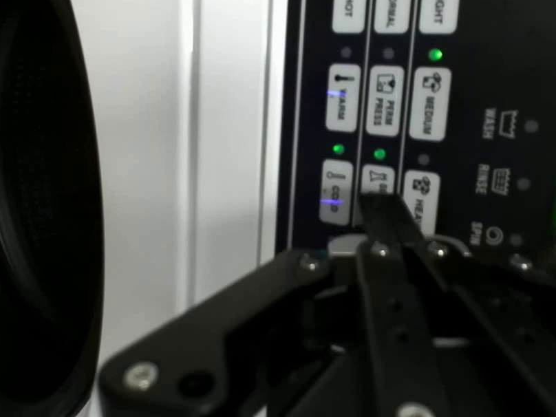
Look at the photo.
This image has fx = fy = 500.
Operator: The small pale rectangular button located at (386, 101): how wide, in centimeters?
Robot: 1.2 centimeters
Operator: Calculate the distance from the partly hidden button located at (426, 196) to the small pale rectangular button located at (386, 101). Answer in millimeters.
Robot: 38 millimeters
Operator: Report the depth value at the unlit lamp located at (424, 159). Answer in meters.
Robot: 0.180 meters
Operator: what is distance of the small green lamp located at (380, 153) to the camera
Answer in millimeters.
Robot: 189 millimeters
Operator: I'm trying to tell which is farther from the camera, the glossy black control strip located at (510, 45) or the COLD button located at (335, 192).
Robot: the COLD button
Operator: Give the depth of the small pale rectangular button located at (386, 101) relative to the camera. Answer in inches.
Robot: 7.3 inches
